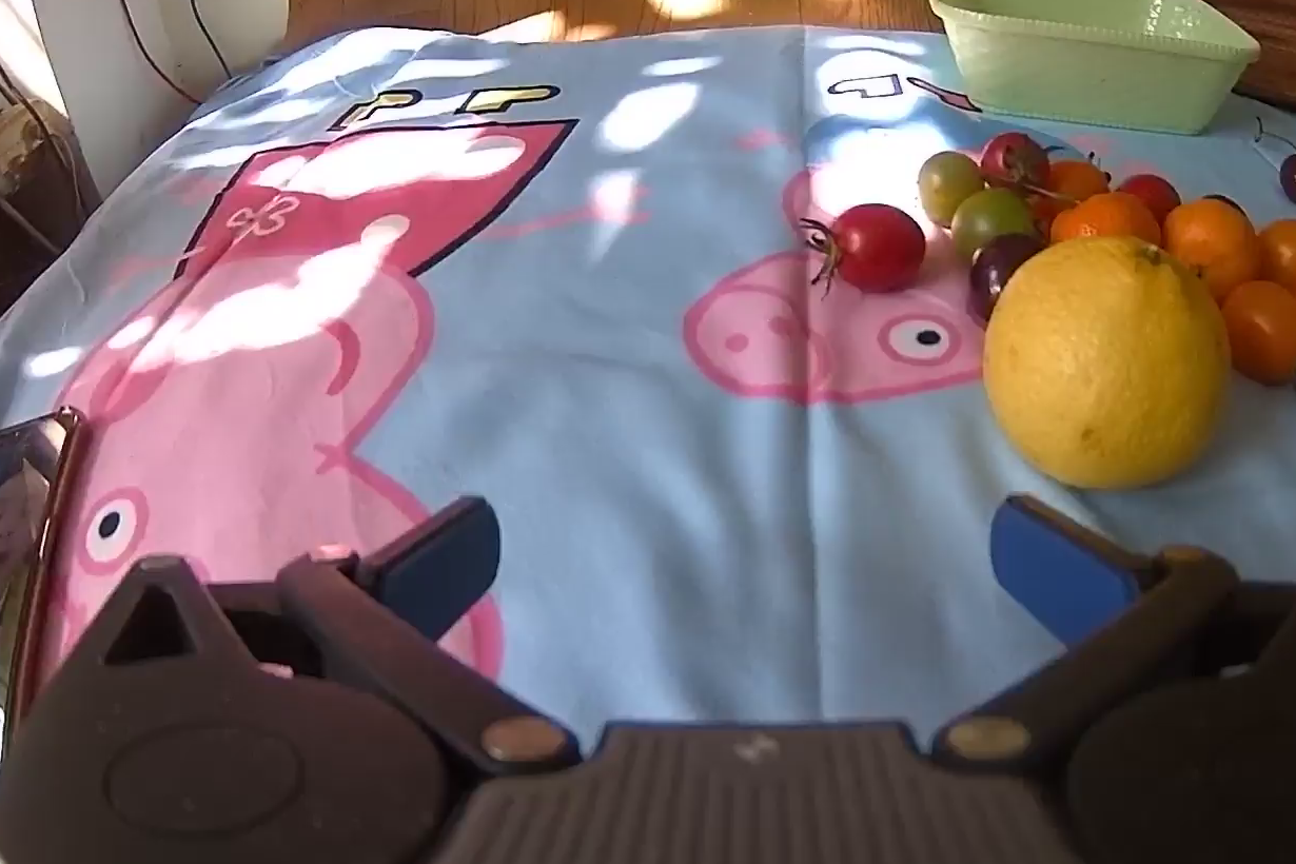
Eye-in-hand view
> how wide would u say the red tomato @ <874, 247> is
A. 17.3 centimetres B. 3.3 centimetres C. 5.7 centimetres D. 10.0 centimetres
B
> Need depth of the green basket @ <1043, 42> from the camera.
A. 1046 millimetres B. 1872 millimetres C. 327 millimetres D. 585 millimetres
C
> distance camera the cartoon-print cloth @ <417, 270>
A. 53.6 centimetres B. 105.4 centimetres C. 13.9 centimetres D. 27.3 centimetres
D
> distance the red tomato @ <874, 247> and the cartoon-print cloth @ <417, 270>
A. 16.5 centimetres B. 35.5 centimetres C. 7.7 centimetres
A
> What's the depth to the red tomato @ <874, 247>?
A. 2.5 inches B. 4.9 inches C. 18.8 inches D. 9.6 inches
D
